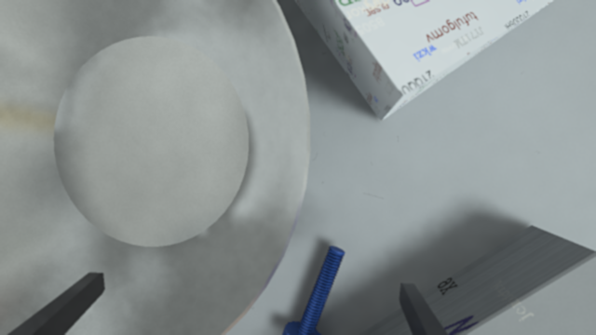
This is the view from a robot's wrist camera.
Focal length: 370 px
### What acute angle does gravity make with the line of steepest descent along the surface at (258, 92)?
around 34°

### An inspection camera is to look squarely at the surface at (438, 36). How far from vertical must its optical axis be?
around 41°

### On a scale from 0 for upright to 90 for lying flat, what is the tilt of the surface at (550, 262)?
around 0°

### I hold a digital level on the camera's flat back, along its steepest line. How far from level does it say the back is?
around 9°

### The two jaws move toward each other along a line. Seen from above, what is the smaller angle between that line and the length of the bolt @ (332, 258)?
around 71°

